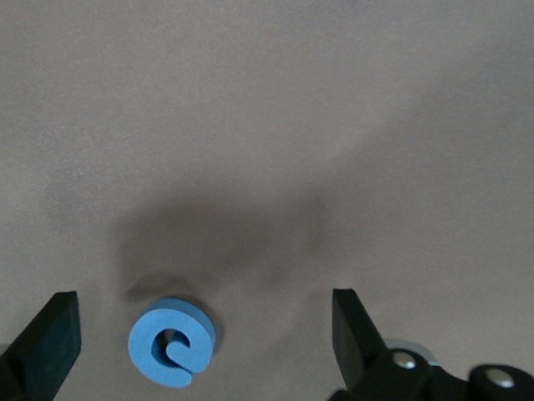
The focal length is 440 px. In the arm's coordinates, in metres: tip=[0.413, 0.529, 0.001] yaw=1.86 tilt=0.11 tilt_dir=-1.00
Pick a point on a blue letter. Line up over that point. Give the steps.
Blue letter: at (172, 342)
Going straight down, the gripper lands at: (208, 290)
Error right in the image ≈ -0.012 m
Error up in the image ≈ -0.016 m
Image right, in the arm's axes = (cos(yaw), sin(yaw)) = (cos(1.86), sin(1.86)) = (-0.285, 0.958)
Image up, in the arm's axes = (-sin(yaw), cos(yaw)) = (-0.958, -0.285)
Move = error right × image right + error up × image up = -0.012 × (-0.285, 0.958) + (-0.016) × (-0.958, -0.285) = (0.019, -0.007) m
New position = tip + move = (0.413, 0.529) + (0.019, -0.007) = (0.432, 0.522) m
Distance to move = √(0.019² + (-0.007)²) = 0.02025 m
Lined up already (within 0.02 m)? 0.02025 ≥ 0.02, so no
